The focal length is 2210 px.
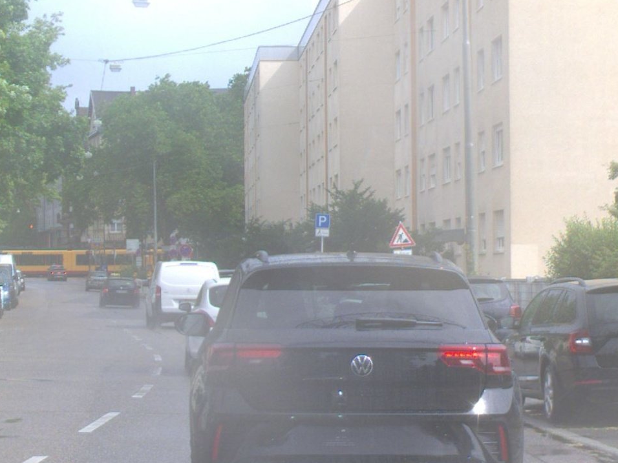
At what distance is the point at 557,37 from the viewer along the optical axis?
68.9m

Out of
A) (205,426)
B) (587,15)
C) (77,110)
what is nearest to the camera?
(205,426)

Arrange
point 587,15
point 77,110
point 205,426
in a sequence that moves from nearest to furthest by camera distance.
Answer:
point 205,426 → point 587,15 → point 77,110

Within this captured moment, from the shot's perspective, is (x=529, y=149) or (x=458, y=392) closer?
(x=458, y=392)

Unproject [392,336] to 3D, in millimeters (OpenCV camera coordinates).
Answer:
(411, 520, 11003)

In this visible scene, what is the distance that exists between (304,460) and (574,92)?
2316 inches

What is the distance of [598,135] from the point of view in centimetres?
6898

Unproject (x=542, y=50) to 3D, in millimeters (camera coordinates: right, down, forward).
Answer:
(7250, -5566, 68941)

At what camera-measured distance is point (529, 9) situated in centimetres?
6890

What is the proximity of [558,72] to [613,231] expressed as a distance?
13.9m

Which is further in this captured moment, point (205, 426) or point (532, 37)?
point (532, 37)

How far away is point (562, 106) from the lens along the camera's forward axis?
2714 inches

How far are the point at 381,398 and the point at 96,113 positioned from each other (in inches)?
2575

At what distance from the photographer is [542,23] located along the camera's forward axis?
68.9 meters

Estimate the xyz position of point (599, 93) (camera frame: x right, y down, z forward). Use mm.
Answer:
(9014, -4262, 68963)

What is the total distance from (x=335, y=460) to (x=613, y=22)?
59.4 m

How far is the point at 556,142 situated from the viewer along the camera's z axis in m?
68.9

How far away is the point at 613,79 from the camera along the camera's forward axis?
68998mm

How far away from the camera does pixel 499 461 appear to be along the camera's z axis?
1101 cm

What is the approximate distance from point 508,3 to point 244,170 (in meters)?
62.8

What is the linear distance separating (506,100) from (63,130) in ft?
50.3

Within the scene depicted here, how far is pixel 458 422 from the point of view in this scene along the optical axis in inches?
432
